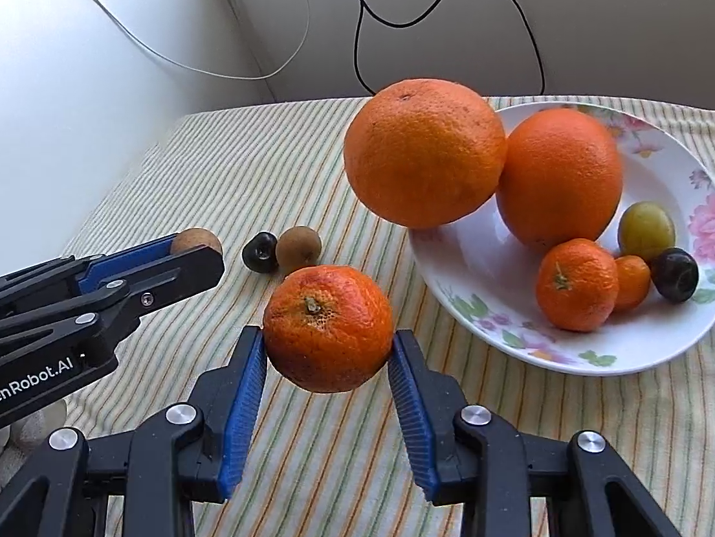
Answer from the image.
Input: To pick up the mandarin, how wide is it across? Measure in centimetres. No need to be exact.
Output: Somewhere near 4 cm.
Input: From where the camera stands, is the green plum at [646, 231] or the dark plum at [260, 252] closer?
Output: The green plum, by the look of it.
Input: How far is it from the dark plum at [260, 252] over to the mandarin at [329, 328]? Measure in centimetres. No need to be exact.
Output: roughly 14 cm
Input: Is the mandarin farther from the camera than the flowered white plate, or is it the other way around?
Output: Probably the flowered white plate.
